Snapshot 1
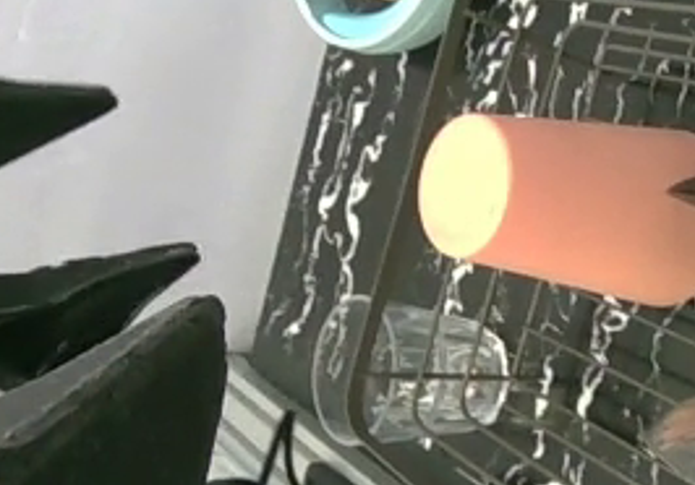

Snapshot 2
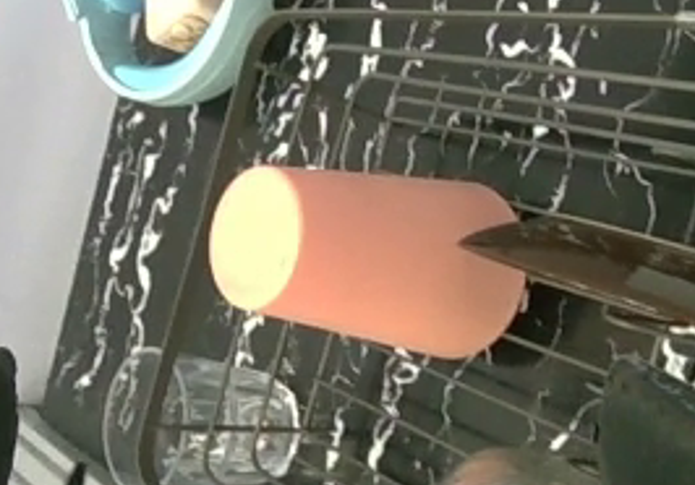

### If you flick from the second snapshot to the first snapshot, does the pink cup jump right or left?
right

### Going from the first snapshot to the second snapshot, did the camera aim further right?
yes

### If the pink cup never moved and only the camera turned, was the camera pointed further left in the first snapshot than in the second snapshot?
yes

